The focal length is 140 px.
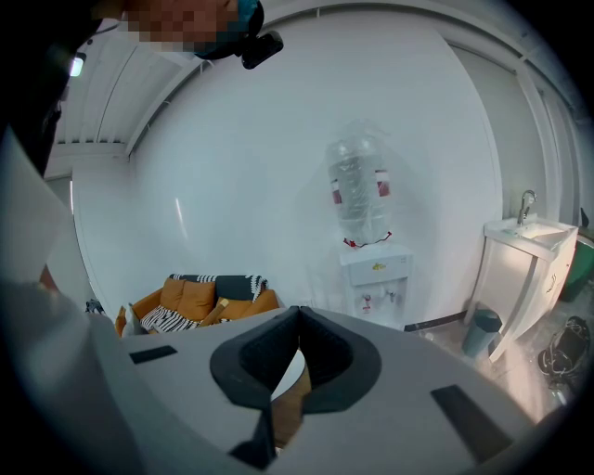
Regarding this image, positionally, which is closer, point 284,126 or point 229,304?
point 284,126

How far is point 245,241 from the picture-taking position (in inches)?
39.21

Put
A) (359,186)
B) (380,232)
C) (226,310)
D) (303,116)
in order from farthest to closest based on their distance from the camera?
(226,310)
(303,116)
(380,232)
(359,186)

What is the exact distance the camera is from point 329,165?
1.825 ft

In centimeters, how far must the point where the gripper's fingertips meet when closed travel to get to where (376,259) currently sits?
48.5

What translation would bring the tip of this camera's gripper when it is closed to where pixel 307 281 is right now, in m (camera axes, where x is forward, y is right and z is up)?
(0.834, 0.069, -0.245)

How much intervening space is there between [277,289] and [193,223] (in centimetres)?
98.6

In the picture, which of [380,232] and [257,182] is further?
[257,182]

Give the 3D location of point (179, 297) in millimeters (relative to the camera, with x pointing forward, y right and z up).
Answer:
(1147, -1259, -622)

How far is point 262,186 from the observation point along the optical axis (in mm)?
853

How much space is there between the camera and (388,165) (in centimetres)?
62.3

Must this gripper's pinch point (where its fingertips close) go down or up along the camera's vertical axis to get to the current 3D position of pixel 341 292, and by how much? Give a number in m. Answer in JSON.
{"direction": "down", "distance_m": 0.315}

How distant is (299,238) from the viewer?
873 millimetres

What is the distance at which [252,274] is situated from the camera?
1.06 metres

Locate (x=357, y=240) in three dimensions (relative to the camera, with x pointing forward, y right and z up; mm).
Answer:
(574, 254, -10)

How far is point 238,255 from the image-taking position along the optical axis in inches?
41.34

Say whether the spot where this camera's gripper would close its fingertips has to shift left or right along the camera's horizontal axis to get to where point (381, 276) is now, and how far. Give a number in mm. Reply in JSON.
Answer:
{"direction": "right", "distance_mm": 335}

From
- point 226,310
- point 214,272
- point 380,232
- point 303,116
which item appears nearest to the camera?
point 380,232

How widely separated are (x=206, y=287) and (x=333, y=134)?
4.930 ft

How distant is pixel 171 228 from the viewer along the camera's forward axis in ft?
4.12

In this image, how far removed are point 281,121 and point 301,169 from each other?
0.34 m

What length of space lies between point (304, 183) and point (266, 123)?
48.2cm

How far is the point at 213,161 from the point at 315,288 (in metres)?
1.24

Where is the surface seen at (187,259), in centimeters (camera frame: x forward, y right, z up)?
(128.4, -122.3, -22.7)

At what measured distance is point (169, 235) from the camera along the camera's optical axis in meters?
1.29

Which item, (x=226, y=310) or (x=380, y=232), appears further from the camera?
(x=226, y=310)

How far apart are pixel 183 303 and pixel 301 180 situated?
1531mm
